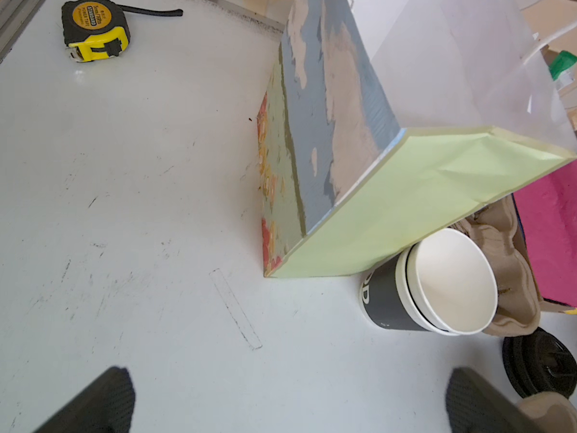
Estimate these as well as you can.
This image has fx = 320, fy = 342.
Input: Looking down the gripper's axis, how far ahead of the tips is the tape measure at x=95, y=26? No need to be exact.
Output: 36 cm
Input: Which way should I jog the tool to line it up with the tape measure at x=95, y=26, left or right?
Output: Left
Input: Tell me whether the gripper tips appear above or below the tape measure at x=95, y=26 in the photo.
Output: Below
